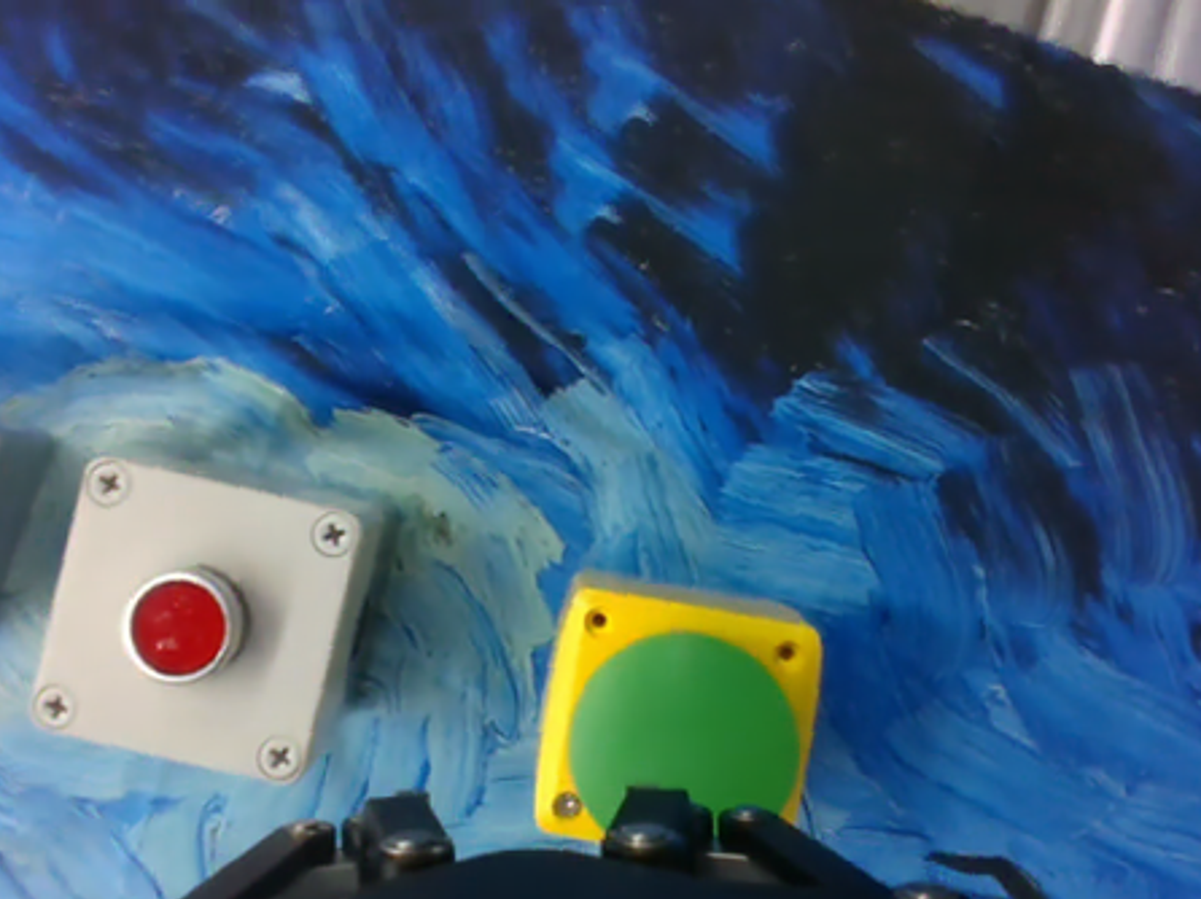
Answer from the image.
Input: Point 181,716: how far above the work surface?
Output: 0.081 metres
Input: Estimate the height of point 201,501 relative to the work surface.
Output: 0.081 metres
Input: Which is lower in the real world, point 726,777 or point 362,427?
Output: point 362,427
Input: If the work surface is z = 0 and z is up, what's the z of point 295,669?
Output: 0.079 metres
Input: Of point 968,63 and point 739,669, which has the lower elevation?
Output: point 968,63
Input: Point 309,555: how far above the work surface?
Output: 0.080 metres
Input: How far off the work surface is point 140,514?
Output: 0.081 metres
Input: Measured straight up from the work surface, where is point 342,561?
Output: 0.079 metres
